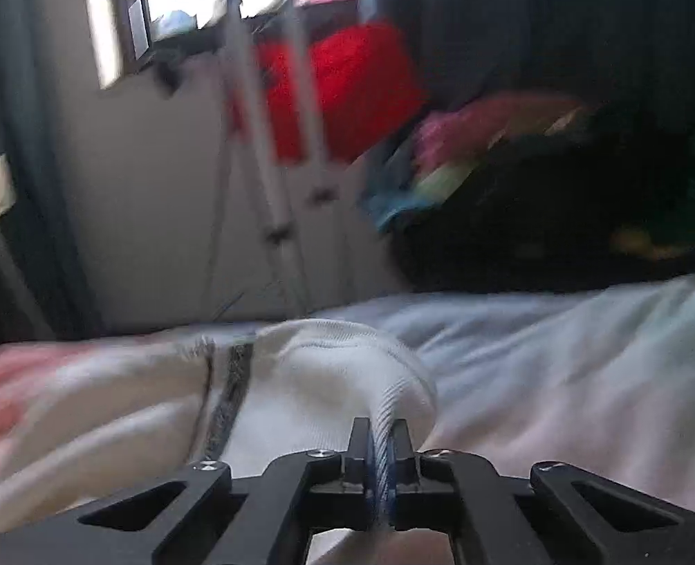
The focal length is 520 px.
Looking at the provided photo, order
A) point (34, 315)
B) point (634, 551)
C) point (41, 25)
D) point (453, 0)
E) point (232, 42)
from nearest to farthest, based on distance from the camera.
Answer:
point (634, 551) → point (232, 42) → point (453, 0) → point (41, 25) → point (34, 315)

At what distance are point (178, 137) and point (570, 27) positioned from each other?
1.085 metres

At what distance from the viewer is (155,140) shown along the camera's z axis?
4.612ft

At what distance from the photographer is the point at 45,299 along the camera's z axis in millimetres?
1568

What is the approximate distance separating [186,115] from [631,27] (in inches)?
47.59

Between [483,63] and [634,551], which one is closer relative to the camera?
[634,551]

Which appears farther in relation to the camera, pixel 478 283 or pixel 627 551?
pixel 478 283

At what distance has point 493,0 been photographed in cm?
104.4

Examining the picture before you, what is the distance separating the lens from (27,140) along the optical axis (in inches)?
54.52

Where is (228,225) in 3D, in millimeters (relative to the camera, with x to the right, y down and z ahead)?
(-346, -165, 1472)

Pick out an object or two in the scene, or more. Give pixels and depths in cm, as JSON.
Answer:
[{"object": "bed", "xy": [689, 391], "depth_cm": 21.9}]

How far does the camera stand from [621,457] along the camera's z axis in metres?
0.194

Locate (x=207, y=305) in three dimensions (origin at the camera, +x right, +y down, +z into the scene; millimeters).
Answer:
(-443, 70, 1593)

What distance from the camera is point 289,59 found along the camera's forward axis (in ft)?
2.952

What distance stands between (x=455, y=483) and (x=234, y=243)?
1.455 metres

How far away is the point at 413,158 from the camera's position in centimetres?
105.5

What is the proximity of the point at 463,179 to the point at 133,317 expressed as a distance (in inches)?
49.84

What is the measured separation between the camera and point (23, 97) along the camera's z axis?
133.1 centimetres
